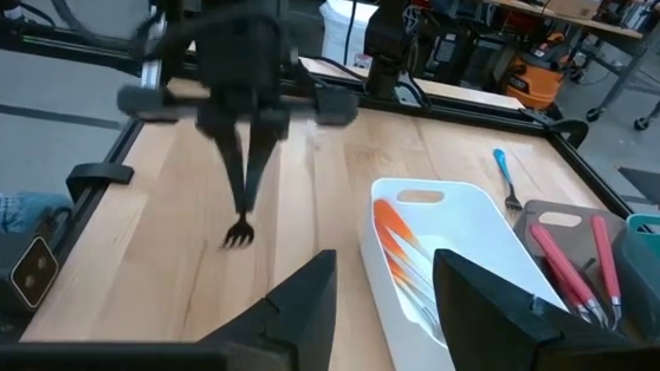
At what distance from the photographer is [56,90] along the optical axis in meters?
2.029

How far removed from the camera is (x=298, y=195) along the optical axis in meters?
0.475

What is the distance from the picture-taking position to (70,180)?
0.419m

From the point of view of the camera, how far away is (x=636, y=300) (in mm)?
402

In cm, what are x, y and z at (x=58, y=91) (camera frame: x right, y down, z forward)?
(-139.1, -48.1, 203.4)

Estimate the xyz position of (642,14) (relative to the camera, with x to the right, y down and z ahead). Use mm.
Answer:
(2399, -1311, 2848)

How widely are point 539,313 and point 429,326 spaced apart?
316mm

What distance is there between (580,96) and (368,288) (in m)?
4.064

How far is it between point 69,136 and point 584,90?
13.861 feet

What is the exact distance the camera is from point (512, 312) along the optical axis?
0.066 metres

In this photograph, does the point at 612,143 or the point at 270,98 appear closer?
the point at 270,98

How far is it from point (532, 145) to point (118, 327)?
72.0 cm

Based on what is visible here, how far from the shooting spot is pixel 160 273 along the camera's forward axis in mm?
351

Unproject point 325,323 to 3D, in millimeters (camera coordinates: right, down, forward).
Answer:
(-1, 30, 83)

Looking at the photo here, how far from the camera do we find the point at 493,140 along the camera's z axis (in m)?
0.703

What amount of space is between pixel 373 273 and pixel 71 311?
0.259m

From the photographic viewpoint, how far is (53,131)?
1.773m

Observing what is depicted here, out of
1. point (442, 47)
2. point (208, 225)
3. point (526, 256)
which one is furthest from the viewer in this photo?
point (442, 47)

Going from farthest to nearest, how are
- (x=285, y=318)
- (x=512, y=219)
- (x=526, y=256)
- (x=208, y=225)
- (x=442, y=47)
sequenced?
(x=442, y=47), (x=512, y=219), (x=208, y=225), (x=526, y=256), (x=285, y=318)

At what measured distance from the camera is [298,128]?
593 millimetres

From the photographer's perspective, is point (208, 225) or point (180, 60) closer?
point (208, 225)

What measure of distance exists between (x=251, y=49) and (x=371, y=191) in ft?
0.623
